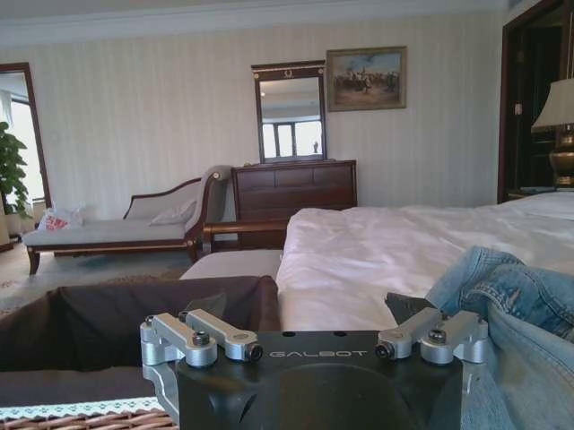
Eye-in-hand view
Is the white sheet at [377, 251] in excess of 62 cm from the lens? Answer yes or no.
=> yes
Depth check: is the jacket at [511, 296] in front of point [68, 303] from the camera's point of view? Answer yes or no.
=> yes
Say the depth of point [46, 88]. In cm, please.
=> About 367.8 cm from the camera.
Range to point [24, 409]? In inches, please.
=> 14.9 in or so.
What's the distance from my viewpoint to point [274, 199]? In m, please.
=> I'd say 3.316 m.
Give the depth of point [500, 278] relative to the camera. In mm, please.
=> 445 mm from the camera.
